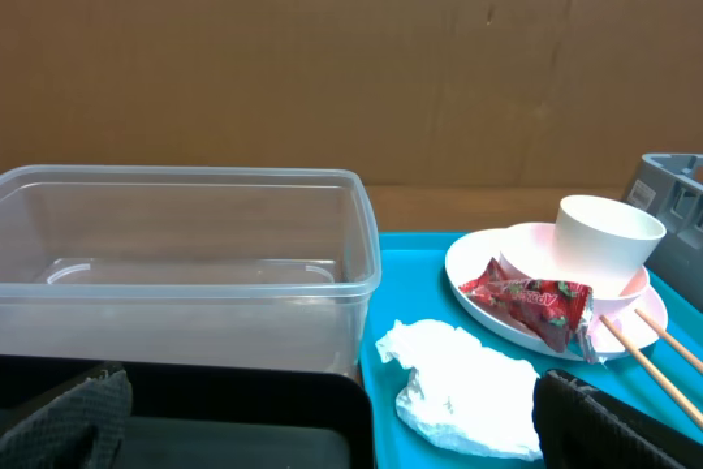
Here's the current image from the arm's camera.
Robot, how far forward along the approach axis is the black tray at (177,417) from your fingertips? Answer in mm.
122 millimetres forward.
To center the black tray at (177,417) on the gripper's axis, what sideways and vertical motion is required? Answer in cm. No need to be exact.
10 centimetres left and 15 centimetres down.
